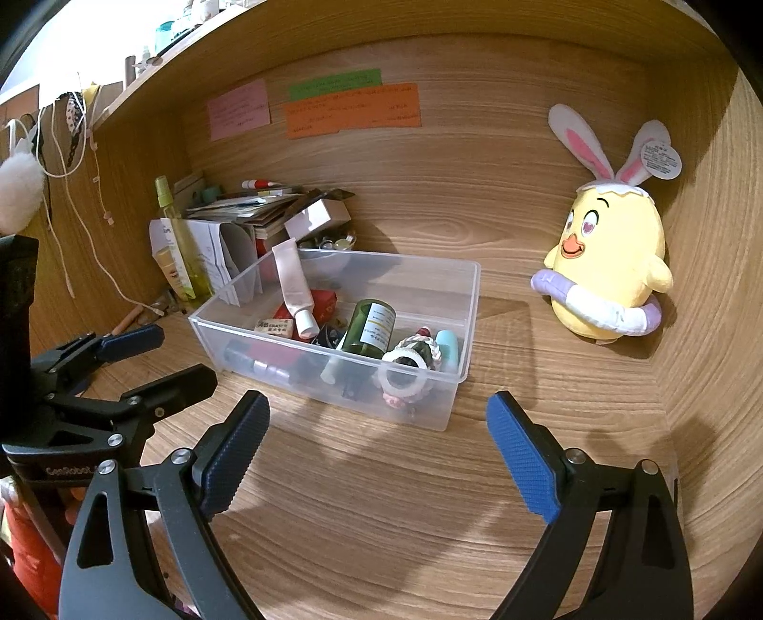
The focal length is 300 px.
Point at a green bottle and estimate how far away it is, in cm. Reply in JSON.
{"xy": [372, 324], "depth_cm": 26.4}
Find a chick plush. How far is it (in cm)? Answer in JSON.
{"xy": [602, 272], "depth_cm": 21.3}
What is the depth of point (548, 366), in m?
0.26
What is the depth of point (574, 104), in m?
0.23
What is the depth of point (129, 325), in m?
0.39
